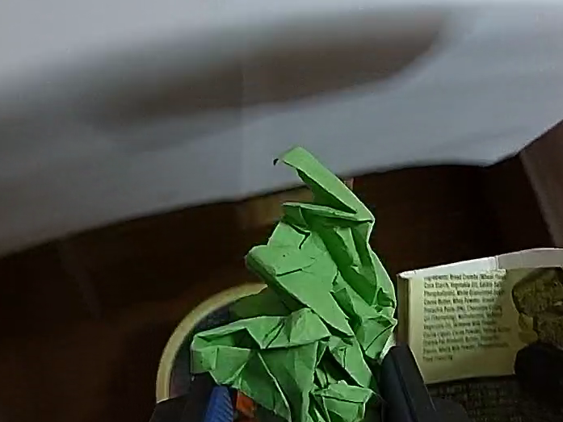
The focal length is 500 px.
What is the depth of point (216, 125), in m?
0.247
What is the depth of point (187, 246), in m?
0.807
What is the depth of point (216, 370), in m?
0.107
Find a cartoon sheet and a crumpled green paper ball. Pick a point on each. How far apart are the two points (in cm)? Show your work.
Cartoon sheet: pixel (205, 51), depth ≈ 18.8 cm
Crumpled green paper ball: pixel (318, 332), depth ≈ 10.8 cm
Difference in the image plane ≈ 10.4 cm
Depth difference = 18.8 - 10.8 = 8.0 cm
Distance = sqrt(difference in the image plane^2 + depth difference^2) = sqrt(10.4^2 + 8.0^2) = 13.1 cm
